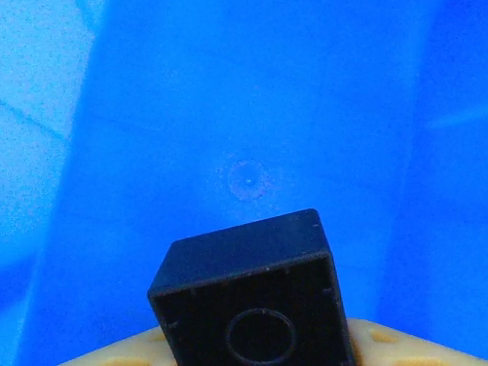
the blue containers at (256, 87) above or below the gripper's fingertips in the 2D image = Above.
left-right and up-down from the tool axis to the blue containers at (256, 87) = 0.2 in to the left / 1.8 in up.
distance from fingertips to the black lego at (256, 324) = 1.0 in.
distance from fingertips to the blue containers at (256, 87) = 3.6 in.
